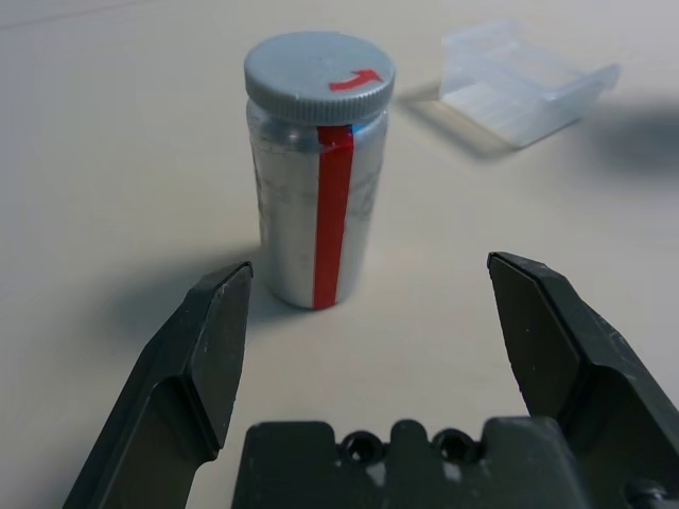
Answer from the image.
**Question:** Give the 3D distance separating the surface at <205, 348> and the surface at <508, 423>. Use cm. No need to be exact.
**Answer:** 6

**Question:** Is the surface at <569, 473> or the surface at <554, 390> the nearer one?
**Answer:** surface at <569, 473>

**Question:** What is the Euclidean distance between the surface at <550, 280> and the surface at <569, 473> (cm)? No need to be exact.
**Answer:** 5

